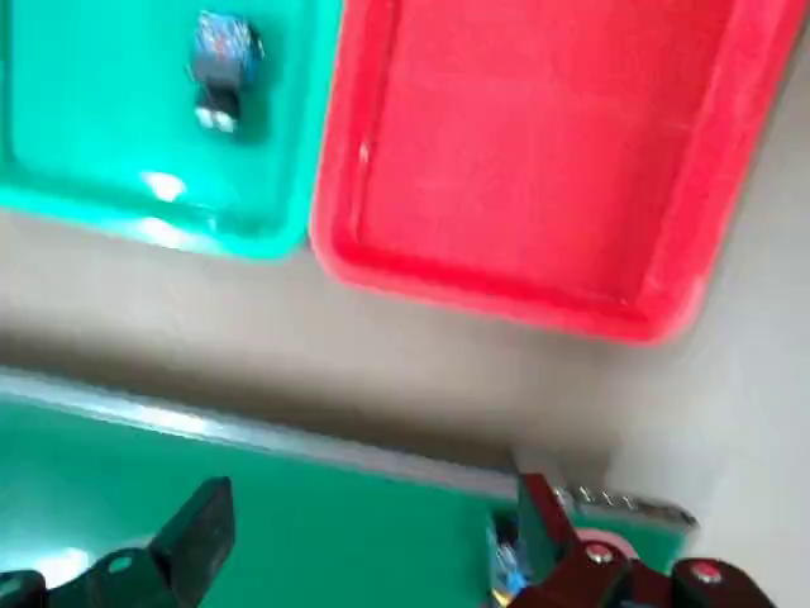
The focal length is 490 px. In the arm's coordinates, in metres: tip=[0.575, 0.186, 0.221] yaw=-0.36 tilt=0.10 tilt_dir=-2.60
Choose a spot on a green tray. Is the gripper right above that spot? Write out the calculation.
Green tray: at (108, 151)
Going straight down, the gripper lands at: (414, 321)
Offset right in the picture: about -0.222 m
Offset up in the picture: about 0.127 m
Picture right, in the arm's axes = (cos(yaw), sin(yaw)) = (cos(-0.36), sin(-0.36)) = (0.936, -0.352)
Picture up, in the arm's axes = (-sin(yaw), cos(yaw)) = (0.352, 0.936)
Move = offset right * picture right + offset up * picture up = -0.222 * (0.936, -0.352) + 0.127 * (0.352, 0.936) = (-0.163, 0.197) m
Target = tip + move = (0.575, 0.186) + (-0.163, 0.197) = (0.412, 0.383) m
Length of the move = sqrt((-0.163)^2 + 0.197^2) = 0.256 m
Lined up (within 0.02 m)? 0.256 >= 0.02, so no
